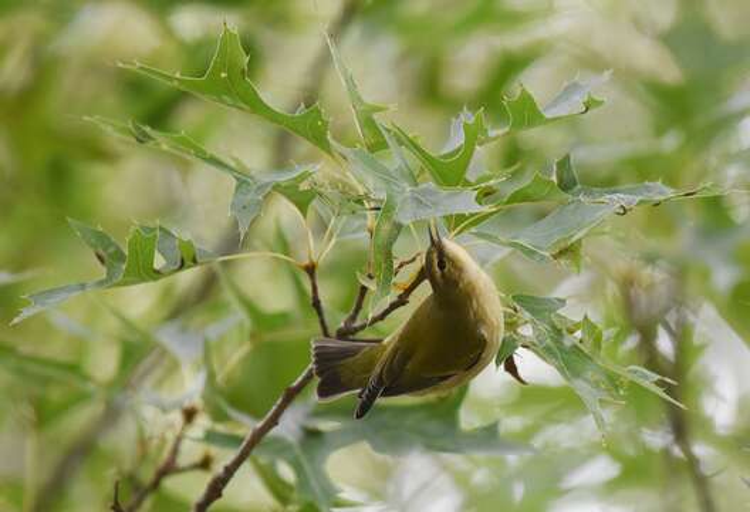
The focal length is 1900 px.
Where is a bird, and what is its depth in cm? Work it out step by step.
Location: (421, 337)
Endpoints: (321, 400), (493, 285)
Apparent size = sqrt((493 - 321)**2 + (400 - 285)**2) = 207 px
Real size ~ 9.3 cm
Depth = focal length * real size / apparent size = 1900 * 9.3 / 207 = 85.4 cm
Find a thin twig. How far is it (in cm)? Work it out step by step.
Location: (387, 309)
Endpoints: (340, 336), (426, 276)
Apparent size = sqrt((426 - 340)**2 + (336 - 276)**2) = 105 px
Real size ~ 4.6 cm
Depth = focal length * real size / apparent size = 1900 * 4.6 / 105 = 83.2 cm
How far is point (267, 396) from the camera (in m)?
1.137
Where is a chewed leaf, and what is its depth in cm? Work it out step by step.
Location: (577, 211)
Endpoints: (477, 236), (710, 185)
Apparent size = sqrt((710 - 477)**2 + (236 - 185)**2) = 239 px
Real size ~ 10.5 cm
Depth = focal length * real size / apparent size = 1900 * 10.5 / 239 = 83.5 cm
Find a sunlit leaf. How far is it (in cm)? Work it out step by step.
Location: (232, 168)
Endpoints: (95, 117), (308, 205)
Apparent size = sqrt((308 - 95)**2 + (205 - 117)**2) = 230 px
Real size ~ 10.0 cm
Depth = focal length * real size / apparent size = 1900 * 10.0 / 230 = 82.6 cm
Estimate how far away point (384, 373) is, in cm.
86.9
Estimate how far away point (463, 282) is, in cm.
83.1
